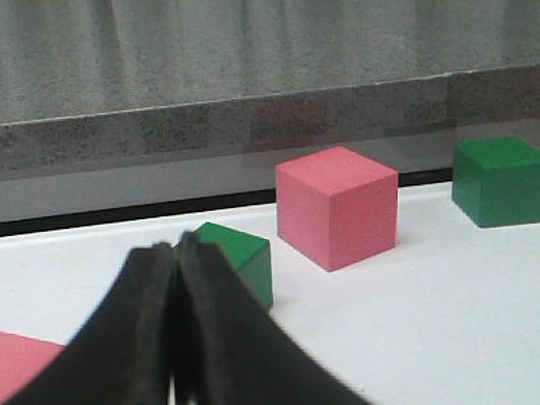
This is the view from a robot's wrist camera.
Which side of the pink cube at <336, 196> is the midpoint between the green cube at <501, 176> and the pink cube at <336, 196>, right or left? -> right
In the horizontal range covered by the green cube at <501, 176> and the pink cube at <336, 196>, is the pink cube at <336, 196> at the right or left end? -> left
